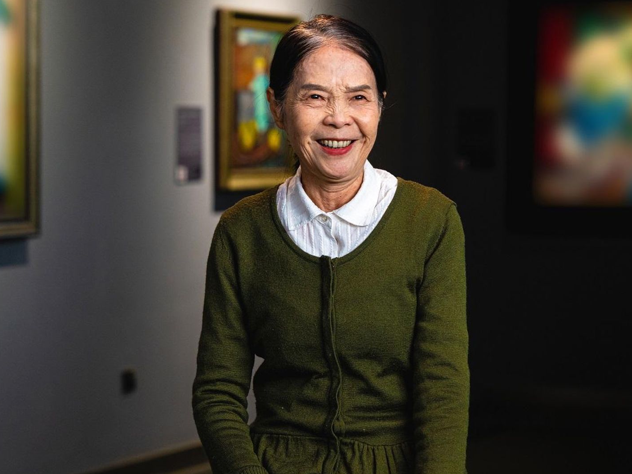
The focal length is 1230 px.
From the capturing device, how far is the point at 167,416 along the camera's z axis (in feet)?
18.6

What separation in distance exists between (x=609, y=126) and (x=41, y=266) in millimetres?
3403

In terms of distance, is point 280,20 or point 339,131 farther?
point 280,20

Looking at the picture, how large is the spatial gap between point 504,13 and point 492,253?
4.55ft

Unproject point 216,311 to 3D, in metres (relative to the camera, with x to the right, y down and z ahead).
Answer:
(-0.16, 0.12, 1.95)

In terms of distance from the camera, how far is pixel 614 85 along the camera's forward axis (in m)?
6.81

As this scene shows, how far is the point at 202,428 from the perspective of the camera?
6.39 feet

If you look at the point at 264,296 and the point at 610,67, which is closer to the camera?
the point at 264,296

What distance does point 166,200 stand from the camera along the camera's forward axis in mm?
5549

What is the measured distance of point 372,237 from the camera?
192cm

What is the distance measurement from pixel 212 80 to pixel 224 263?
151 inches

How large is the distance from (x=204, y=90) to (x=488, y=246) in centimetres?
222

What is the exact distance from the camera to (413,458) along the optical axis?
1.91m

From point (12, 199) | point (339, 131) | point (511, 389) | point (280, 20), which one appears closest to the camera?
point (339, 131)

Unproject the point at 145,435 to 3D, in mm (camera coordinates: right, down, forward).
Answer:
(-767, 895, 5562)

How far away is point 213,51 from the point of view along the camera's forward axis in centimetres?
569

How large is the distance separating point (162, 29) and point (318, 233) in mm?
3684

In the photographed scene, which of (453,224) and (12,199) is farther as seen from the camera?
(12,199)

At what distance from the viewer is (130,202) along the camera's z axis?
17.6ft

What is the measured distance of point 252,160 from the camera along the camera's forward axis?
233 inches

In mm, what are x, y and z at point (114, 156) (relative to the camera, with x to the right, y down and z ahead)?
(-860, -343, 5271)

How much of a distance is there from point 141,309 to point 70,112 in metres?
0.96

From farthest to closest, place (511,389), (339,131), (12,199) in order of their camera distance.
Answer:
(511,389), (12,199), (339,131)
